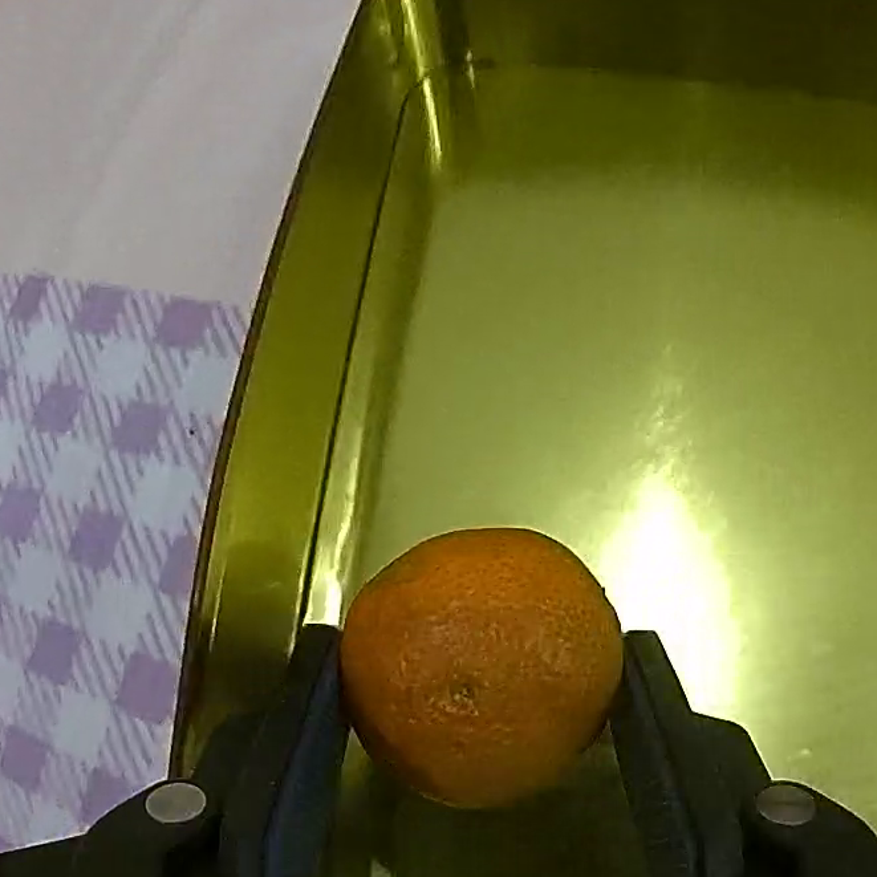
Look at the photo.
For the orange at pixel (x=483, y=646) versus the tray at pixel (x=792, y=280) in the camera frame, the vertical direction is down.
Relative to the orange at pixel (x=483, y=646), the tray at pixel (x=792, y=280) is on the right in the image.
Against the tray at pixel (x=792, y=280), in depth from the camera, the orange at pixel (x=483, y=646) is closer.
